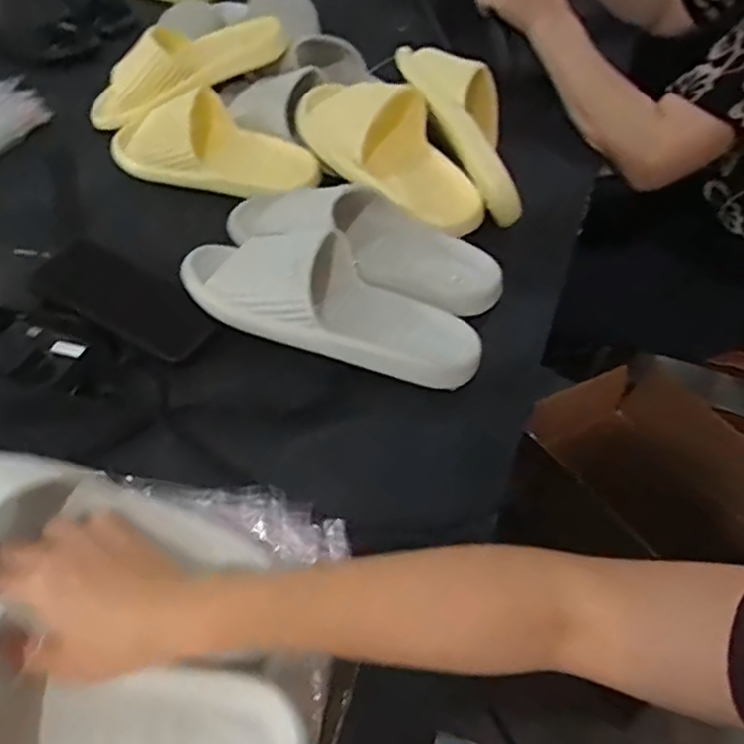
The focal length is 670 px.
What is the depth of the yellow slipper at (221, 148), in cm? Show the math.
Edge pixels: (113, 136), (321, 173)
Real size across the line of sight: about 23.2 cm
Apparent size = sqrt((321 - 113)^2 + (173 - 136)^2) = 211 px
Depth = focal length * real size / apparent size = 670 * 23.2 / 211 = 73.7 cm
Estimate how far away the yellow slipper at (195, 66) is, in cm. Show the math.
Edge pixels: (90, 110), (283, 26)
Real size across the line of sight: about 24.2 cm
Apparent size = sqrt((283 - 90)^2 + (110 - 26)^2) = 210 px
Depth = focal length * real size / apparent size = 670 * 24.2 / 210 = 77.2 cm
